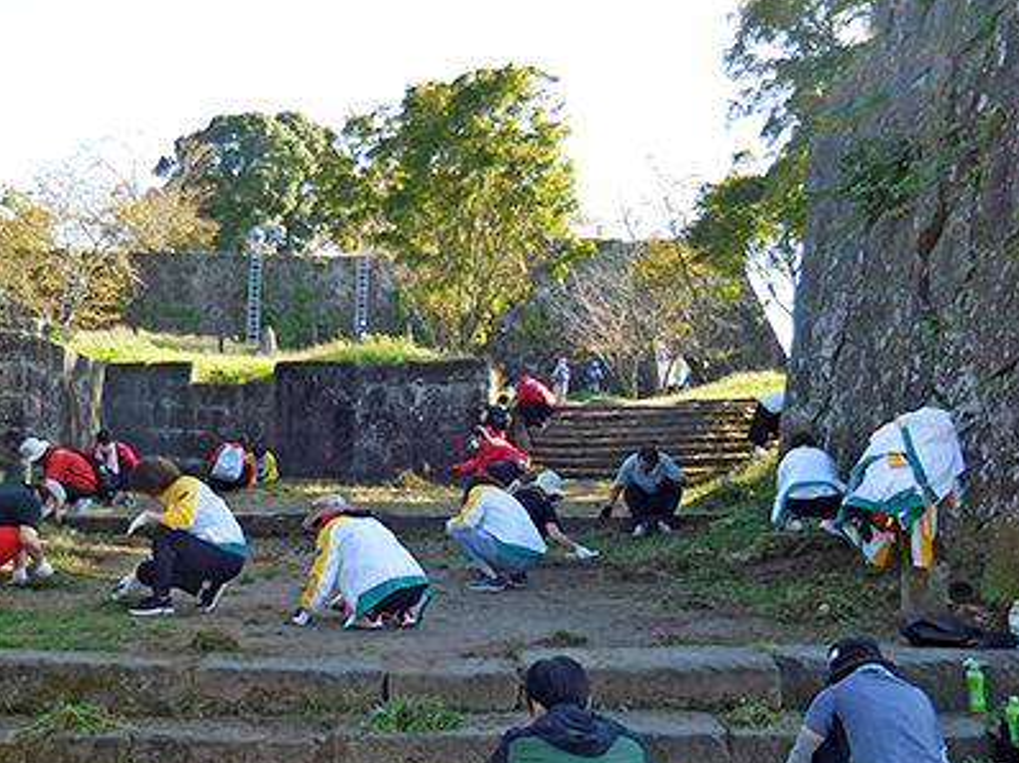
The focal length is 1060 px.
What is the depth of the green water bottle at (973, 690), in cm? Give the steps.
Endpoints: (973, 658), (978, 715)
Real size ≈ 27.8 cm
Size in the image = √((978 - 973)² + (715 - 658)²) = 57 px
Depth = focal length × real size / size in the image = 1060 × 27.8 / 57 = 517.0 cm
